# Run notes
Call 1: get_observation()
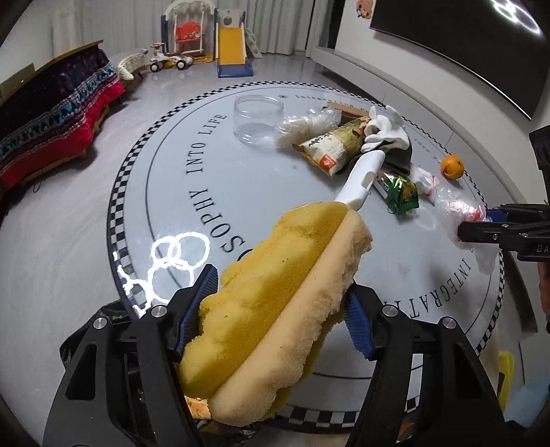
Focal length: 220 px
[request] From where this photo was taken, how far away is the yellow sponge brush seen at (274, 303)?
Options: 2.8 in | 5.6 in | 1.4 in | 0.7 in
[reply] 2.8 in
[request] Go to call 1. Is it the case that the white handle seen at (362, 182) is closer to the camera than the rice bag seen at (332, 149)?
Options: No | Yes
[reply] Yes
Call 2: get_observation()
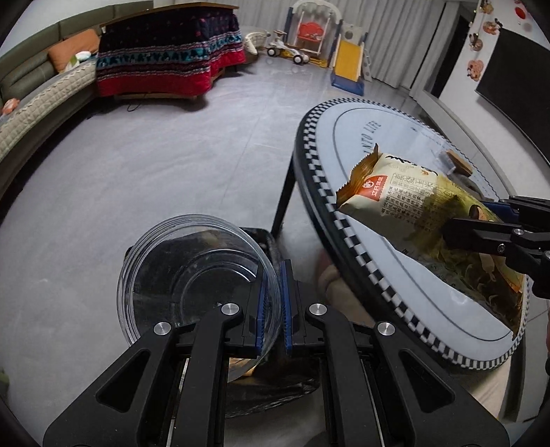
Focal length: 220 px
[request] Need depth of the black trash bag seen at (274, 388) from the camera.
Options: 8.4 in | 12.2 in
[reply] 12.2 in
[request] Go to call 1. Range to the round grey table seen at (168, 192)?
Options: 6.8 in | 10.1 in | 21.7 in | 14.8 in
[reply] 10.1 in
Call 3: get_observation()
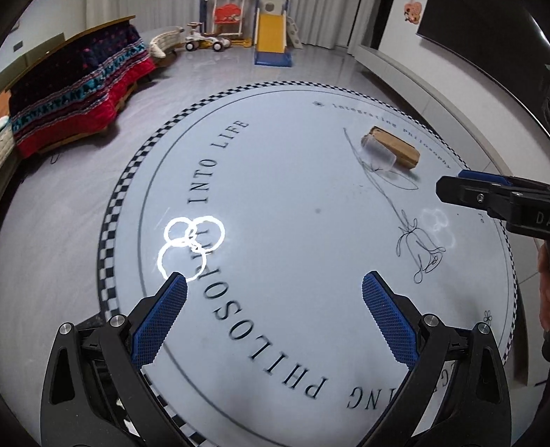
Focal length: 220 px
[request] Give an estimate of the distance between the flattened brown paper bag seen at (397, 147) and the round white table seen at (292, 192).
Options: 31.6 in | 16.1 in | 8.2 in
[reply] 8.2 in
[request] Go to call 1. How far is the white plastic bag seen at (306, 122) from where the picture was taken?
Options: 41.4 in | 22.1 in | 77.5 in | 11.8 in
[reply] 11.8 in
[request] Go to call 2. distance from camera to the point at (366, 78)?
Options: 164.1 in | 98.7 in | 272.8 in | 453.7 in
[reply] 98.7 in
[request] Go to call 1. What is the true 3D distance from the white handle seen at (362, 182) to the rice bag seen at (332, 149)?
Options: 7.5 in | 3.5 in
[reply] 7.5 in
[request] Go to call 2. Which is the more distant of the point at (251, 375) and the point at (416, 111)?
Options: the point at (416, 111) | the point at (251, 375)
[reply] the point at (416, 111)
